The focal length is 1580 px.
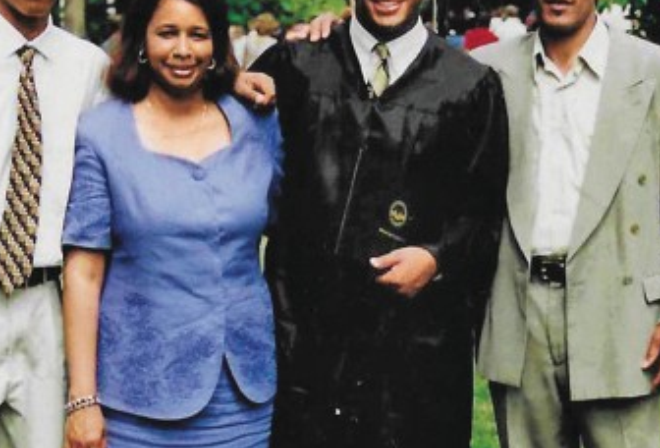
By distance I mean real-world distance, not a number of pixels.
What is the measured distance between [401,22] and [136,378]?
46.0 inches

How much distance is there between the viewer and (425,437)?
4309mm

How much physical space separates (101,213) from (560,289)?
1.29m

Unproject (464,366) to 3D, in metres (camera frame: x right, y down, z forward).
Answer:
(0.37, 0.39, 4.37)

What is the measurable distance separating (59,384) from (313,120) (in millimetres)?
976

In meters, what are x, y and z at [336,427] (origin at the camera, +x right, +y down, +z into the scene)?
(0.02, 0.55, 4.25)

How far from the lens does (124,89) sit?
4.16m

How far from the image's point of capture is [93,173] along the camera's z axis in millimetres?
4048

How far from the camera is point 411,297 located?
13.8 ft

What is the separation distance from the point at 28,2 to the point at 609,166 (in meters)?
1.60

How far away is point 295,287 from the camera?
4268 millimetres

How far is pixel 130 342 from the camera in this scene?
4.08 meters

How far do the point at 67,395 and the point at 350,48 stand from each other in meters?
1.21

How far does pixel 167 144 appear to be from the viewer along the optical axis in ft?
13.5

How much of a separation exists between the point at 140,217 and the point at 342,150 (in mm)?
581

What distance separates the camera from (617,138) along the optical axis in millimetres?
4332

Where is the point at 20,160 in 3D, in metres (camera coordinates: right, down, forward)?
(-0.80, -0.17, 4.04)

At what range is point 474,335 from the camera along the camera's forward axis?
454cm
